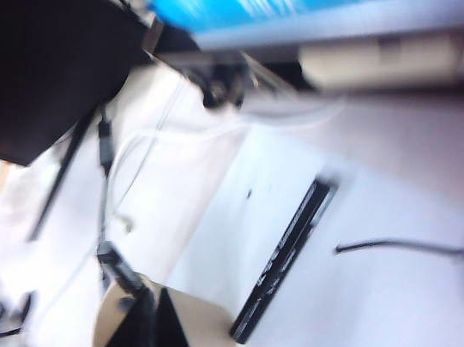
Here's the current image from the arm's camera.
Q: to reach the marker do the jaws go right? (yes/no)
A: yes
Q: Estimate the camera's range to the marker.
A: Depth: 0.292 m.
